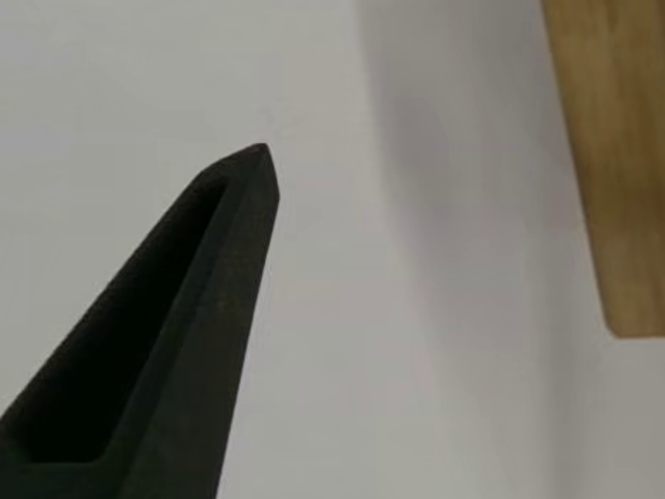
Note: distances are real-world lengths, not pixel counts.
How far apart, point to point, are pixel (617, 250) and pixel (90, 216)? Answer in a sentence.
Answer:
The actual distance between pixel (617, 250) and pixel (90, 216) is close to 11.7 centimetres.
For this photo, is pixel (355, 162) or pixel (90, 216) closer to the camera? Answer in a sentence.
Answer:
Measured from the camera, the closer of pixel (355, 162) and pixel (90, 216) is pixel (355, 162).
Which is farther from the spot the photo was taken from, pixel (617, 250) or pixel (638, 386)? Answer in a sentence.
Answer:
When pixel (617, 250) and pixel (638, 386) are compared by camera distance, the farther is pixel (638, 386).
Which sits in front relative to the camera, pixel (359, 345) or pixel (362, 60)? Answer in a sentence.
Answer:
Measured from the camera, the closer of pixel (359, 345) and pixel (362, 60) is pixel (362, 60).
